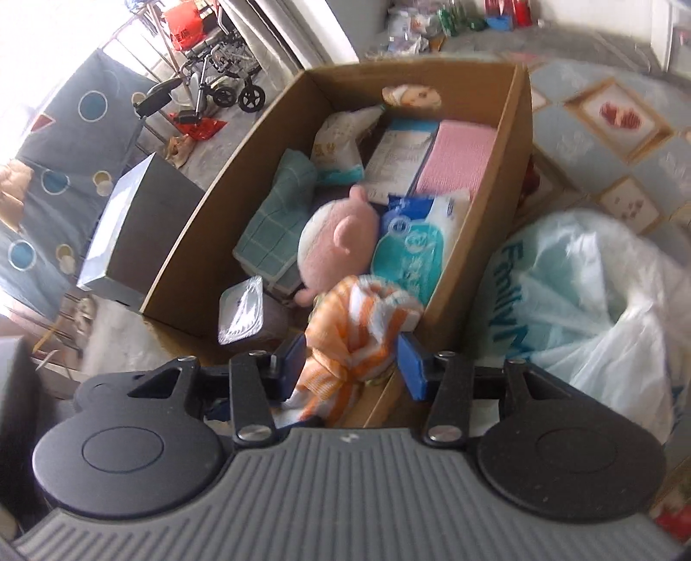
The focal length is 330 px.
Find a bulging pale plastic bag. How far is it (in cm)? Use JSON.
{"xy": [579, 297], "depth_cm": 16.4}
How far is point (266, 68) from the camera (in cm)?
157.6
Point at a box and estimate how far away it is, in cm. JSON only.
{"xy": [490, 94], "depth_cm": 28.2}
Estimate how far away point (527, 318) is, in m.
0.176
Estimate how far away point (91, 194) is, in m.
1.667
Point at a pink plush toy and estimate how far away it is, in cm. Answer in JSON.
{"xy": [339, 238], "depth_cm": 27.9}
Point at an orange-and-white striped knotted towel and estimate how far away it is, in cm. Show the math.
Location: (353, 328)
Opposite edges: (305, 334), (373, 378)
Span in the image = √((373 − 305)² + (378 − 334)²) = 81 px
Actual span ≈ 4.5 cm
Distance = focal length × actual span / span in the image = 330 × 4.5 / 81 = 18.3 cm
